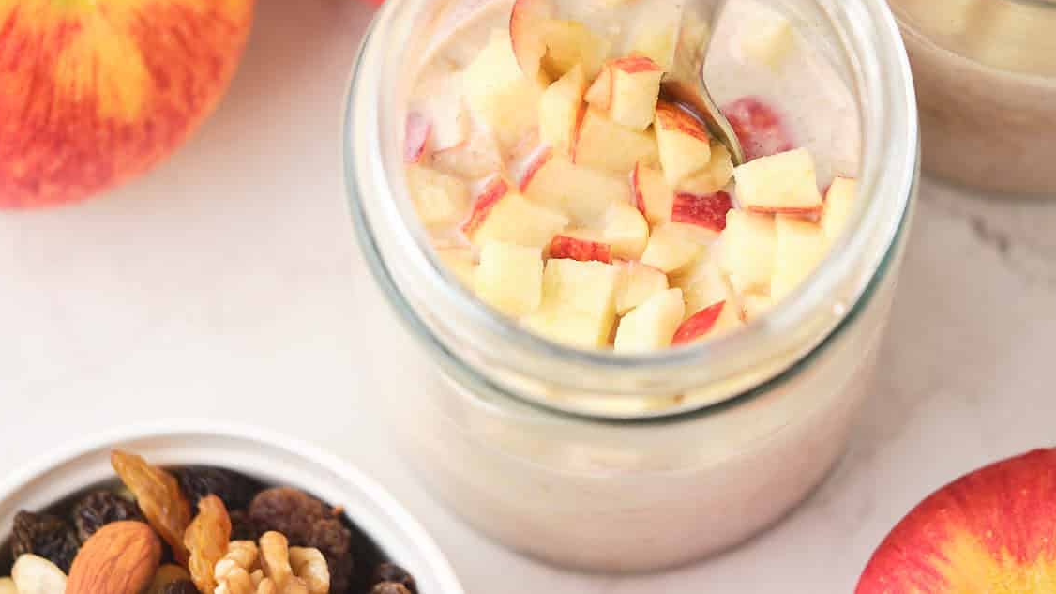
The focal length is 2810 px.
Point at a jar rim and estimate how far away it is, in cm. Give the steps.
Position in the image: (683, 359)
Edges: (354, 211), (917, 139)
Size in the image = sqrt((917 - 354)^2 + (211 - 139)^2) = 568 px
True size: about 8.3 cm
Depth = focal length * true size / size in the image = 2810 * 8.3 / 568 = 41.1 cm
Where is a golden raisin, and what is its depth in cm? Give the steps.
Position in the image: (156, 498)
Edges: (122, 450), (186, 563)
Size in the image = sqrt((186 - 122)^2 + (563 - 450)^2) = 130 px
True size: about 2.0 cm
Depth = focal length * true size / size in the image = 2810 * 2.0 / 130 = 43.2 cm
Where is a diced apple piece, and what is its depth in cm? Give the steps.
Position in the image: (501, 91)
Edges: (490, 36), (516, 142)
Size in the image = sqrt((516 - 490)^2 + (142 - 36)^2) = 109 px
True size: about 1.7 cm
Depth = focal length * true size / size in the image = 2810 * 1.7 / 109 = 43.8 cm
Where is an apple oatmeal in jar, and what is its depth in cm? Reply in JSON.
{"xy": [628, 220], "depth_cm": 43.3}
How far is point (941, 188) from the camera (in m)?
0.51
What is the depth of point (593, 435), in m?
0.41
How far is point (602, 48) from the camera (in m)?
0.45
